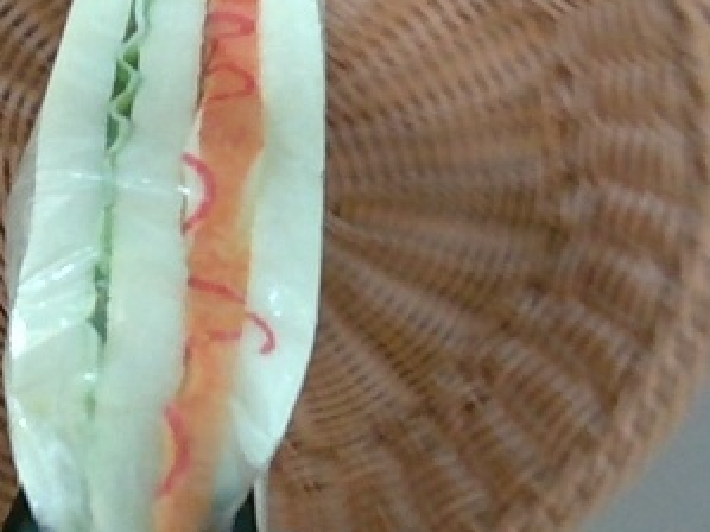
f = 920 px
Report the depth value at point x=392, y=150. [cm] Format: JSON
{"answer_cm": 28.6}

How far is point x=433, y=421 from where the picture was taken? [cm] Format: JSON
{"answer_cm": 31.9}

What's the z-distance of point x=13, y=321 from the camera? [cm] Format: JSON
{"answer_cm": 13.7}

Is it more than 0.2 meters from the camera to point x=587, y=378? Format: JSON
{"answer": true}

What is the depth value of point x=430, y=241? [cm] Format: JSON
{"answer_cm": 29.8}

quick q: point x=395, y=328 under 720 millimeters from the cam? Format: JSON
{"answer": true}

